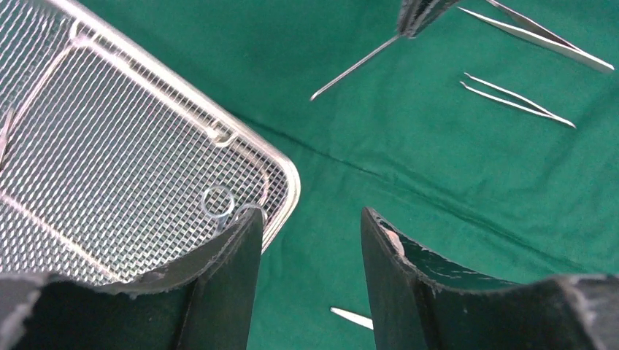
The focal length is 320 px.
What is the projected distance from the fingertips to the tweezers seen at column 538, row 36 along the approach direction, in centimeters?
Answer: 16.9 centimeters in the pointing direction.
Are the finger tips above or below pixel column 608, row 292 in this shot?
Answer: The finger tips appear above pixel column 608, row 292 in the shot.
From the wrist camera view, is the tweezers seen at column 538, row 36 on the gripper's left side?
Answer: No.
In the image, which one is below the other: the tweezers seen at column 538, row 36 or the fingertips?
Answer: The fingertips appear below the tweezers seen at column 538, row 36 in the image.
